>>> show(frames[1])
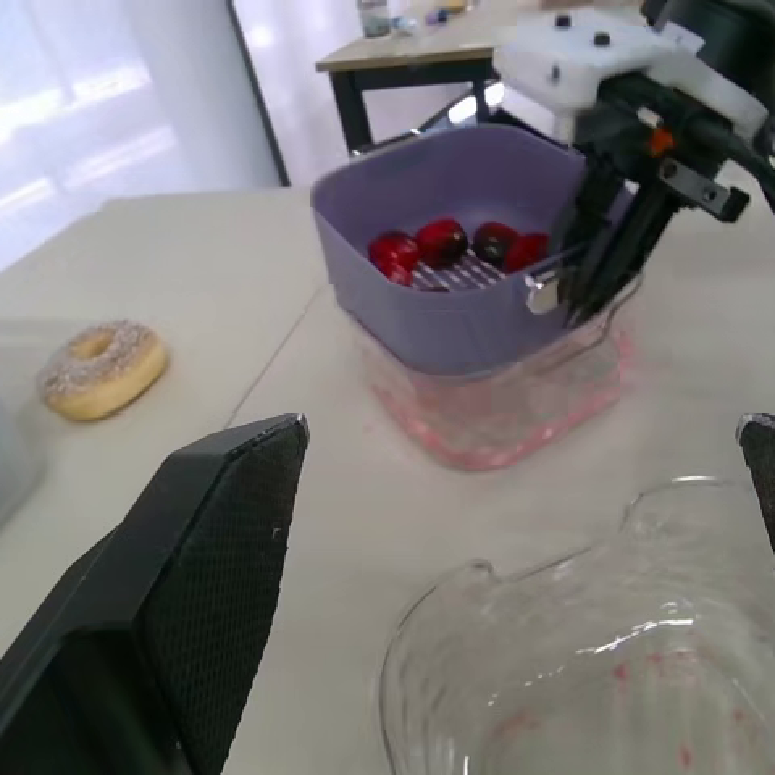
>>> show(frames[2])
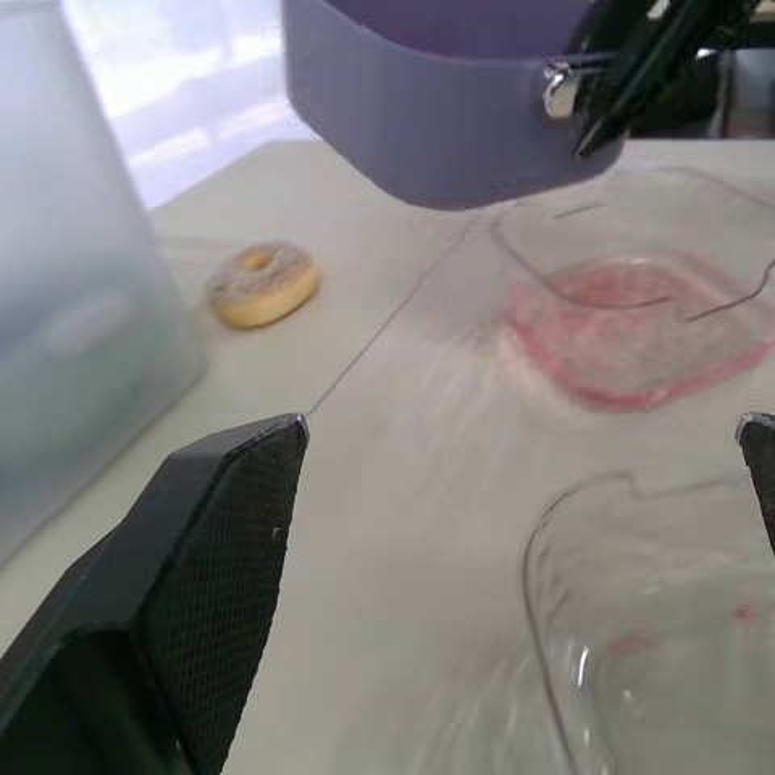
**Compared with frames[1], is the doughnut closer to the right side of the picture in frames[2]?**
Yes.

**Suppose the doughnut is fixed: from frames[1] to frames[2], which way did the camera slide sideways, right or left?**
Left.

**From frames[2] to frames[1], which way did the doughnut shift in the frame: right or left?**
Left.

